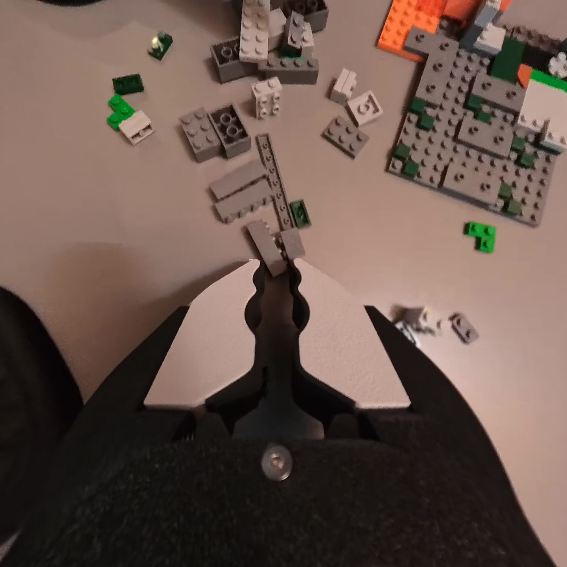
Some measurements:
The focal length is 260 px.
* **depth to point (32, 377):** 119 millimetres
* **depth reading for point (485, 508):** 48 millimetres
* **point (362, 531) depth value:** 42 millimetres
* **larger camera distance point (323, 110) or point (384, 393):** point (323, 110)
